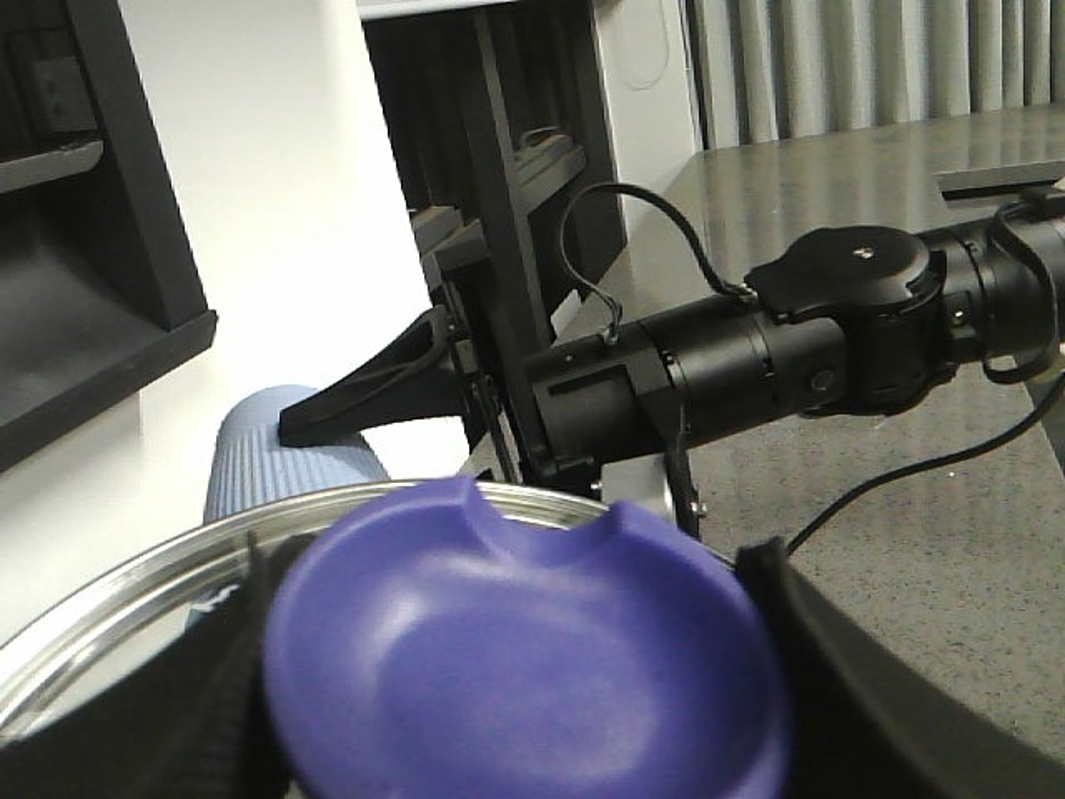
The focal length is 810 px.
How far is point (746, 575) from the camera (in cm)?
9.7
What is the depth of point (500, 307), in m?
0.32
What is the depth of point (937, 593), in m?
0.61
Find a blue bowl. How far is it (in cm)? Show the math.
Location: (468, 653)
Opposite edges: (267, 638), (767, 638)
Apparent size = 767 - 267 = 500 px
True size ≈ 5.2 cm
Depth = focal length × true size / apparent size = 810 × 5.2 / 500 = 8.4 cm
